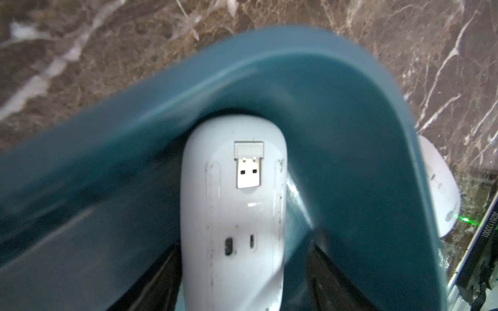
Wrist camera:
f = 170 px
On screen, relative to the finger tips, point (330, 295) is lower.
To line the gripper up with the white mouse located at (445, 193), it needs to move 167 millimeters right.
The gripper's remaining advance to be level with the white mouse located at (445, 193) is 52 millimeters.
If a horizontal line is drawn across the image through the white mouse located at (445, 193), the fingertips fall below it.
